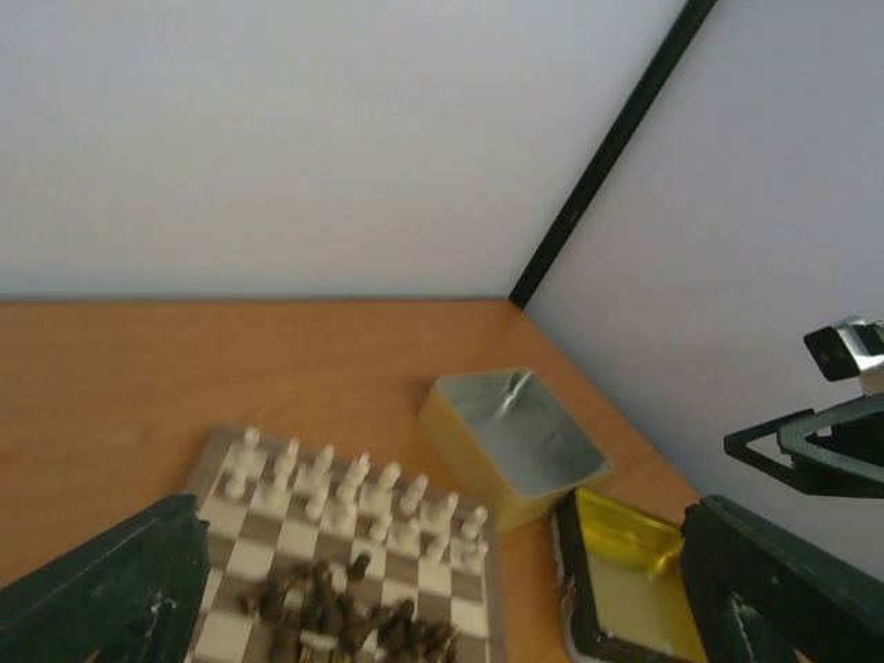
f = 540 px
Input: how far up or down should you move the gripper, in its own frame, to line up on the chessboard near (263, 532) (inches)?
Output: down 10.0 in
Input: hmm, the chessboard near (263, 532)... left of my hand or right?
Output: left
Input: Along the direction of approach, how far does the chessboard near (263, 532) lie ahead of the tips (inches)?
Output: 9.9 in
